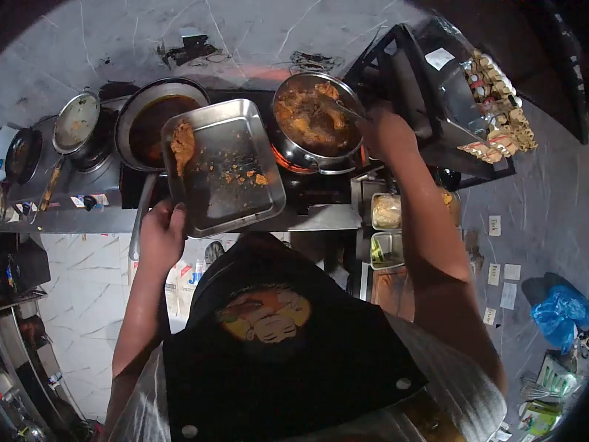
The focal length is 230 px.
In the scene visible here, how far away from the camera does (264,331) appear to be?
0.237 m

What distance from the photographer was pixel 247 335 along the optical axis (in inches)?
8.98

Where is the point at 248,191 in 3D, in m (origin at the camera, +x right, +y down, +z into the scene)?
(-0.092, -0.060, 0.445)

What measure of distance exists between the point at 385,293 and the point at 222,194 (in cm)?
69.9

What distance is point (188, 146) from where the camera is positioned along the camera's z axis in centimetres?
38.7

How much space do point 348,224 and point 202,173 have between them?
1.788ft

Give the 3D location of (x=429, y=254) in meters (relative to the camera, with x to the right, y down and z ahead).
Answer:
(0.230, 0.056, 0.331)

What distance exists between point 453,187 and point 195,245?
1.429m

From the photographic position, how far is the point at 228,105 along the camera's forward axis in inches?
17.28

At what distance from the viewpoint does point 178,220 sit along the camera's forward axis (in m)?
0.341

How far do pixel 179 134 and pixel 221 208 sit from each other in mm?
174

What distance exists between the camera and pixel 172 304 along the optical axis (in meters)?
1.213

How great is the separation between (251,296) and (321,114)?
527 mm

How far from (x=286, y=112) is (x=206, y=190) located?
32.5 cm

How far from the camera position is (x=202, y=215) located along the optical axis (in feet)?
1.375

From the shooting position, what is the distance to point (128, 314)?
0.294 metres

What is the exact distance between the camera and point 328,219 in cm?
77.8

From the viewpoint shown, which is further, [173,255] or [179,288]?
[179,288]

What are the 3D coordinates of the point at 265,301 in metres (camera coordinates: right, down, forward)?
(-0.038, 0.107, 0.288)
